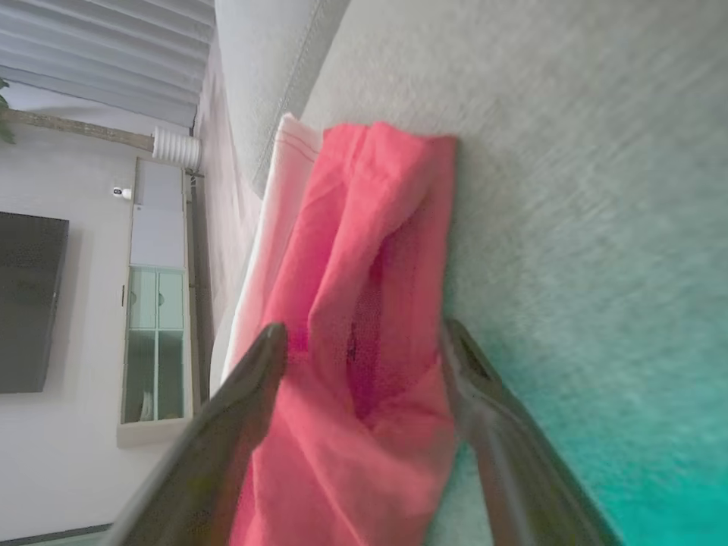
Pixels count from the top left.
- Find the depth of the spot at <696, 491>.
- 6.5 cm
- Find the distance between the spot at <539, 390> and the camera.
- 9.3 cm
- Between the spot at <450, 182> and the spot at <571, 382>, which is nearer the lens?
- the spot at <571, 382>
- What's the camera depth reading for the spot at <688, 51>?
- 7.3 cm
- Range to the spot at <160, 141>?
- 307.6 cm
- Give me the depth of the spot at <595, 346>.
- 8.3 cm
